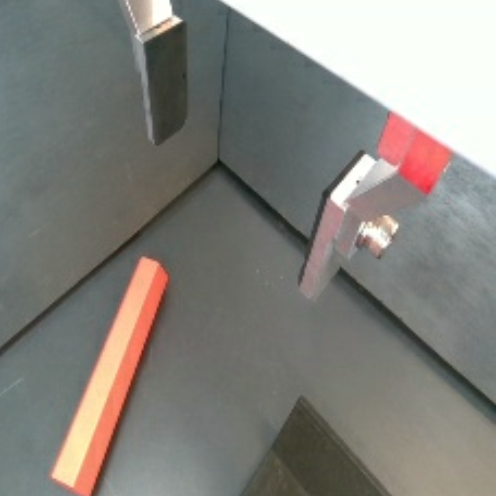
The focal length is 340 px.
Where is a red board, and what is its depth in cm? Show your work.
Position in the image: (79, 462)
Endpoints: (93, 369), (128, 382)
Size in pixels = sqrt((128 - 93)**2 + (382 - 369)**2) = 37 px
True size ~ 2.8 cm
Depth = focal length * true size / size in pixels = 340 * 2.8 / 37 = 25.7 cm
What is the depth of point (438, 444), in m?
0.268
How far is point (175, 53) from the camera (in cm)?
15.5
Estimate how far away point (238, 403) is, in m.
0.283
